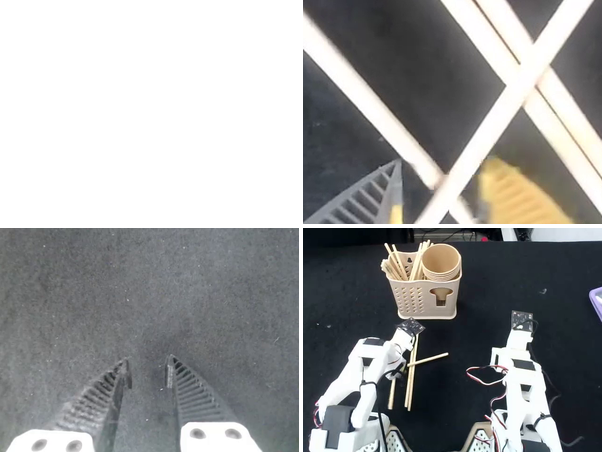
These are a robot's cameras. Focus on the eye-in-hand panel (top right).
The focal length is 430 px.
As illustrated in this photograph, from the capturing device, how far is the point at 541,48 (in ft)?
0.36

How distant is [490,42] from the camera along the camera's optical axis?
108 mm

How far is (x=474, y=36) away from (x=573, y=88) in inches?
1.19

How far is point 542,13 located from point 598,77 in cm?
2.3

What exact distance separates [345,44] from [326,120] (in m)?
0.02

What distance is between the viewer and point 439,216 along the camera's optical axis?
12.5cm

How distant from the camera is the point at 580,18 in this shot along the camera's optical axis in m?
0.11

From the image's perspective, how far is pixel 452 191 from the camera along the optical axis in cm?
12.1

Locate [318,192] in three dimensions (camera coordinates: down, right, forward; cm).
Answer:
(2.3, -3.9, 12.7)

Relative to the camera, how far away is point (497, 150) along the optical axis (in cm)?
12.1

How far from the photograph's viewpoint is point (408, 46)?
0.11 metres

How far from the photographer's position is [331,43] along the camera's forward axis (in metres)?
0.11

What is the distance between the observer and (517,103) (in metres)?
0.11

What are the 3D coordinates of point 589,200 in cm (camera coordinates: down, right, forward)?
(2.6, 4.0, 12.5)

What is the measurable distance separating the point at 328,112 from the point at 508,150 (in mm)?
51

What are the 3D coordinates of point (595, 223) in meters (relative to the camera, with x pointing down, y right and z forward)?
(0.033, 0.042, 0.128)

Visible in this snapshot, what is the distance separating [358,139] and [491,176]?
3.8cm
